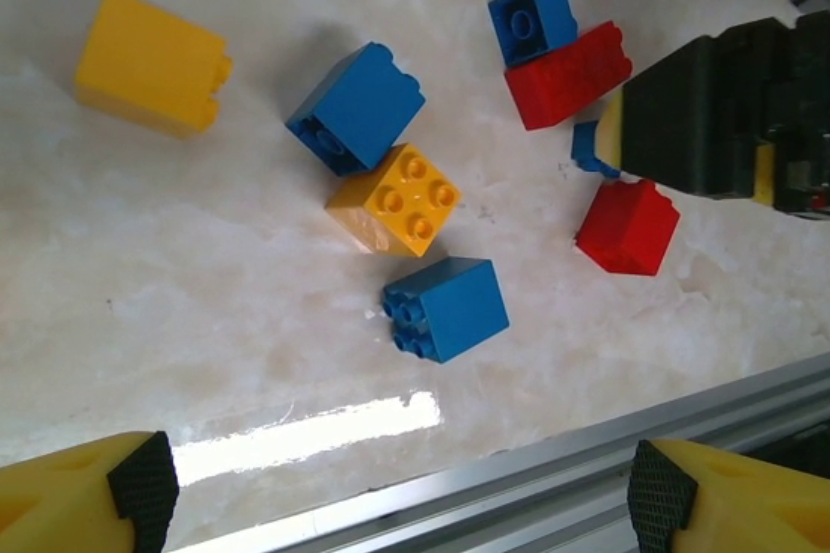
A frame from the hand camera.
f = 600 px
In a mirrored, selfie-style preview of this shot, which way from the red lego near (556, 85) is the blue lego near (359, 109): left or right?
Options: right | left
right
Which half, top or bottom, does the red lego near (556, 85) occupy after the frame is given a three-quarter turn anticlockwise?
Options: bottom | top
bottom
